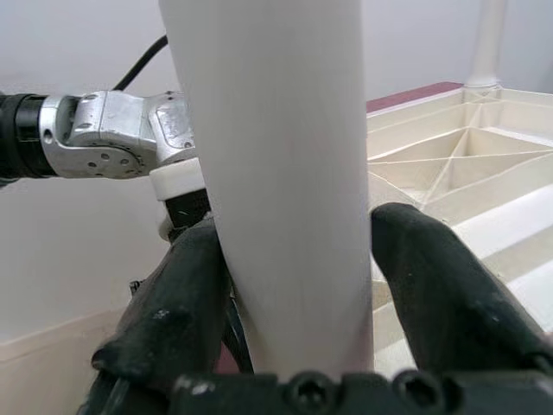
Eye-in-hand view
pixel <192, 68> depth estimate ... 6.3 centimeters.
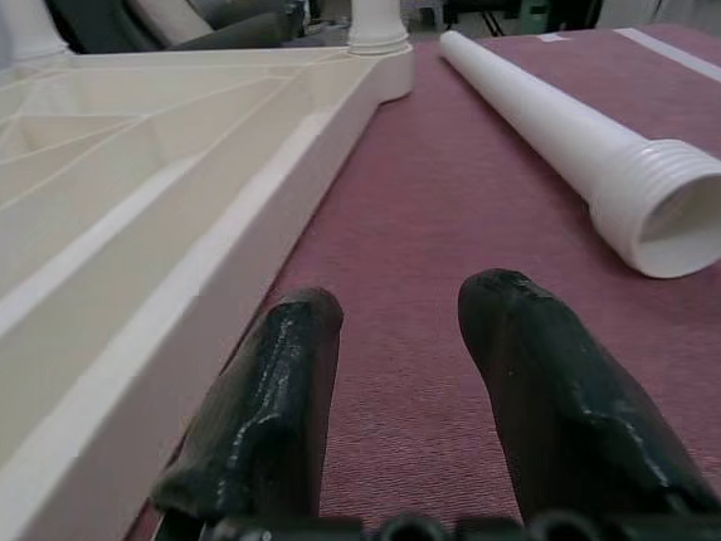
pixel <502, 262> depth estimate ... 22.6 centimeters.
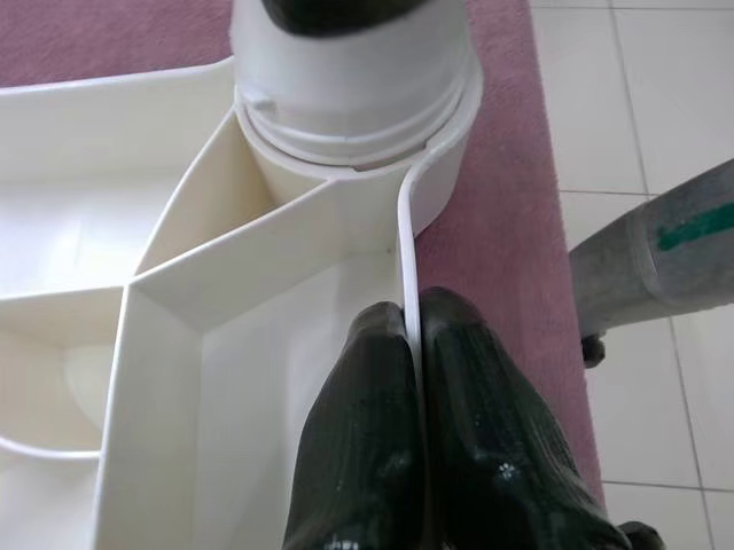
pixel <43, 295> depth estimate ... 14.6 centimeters.
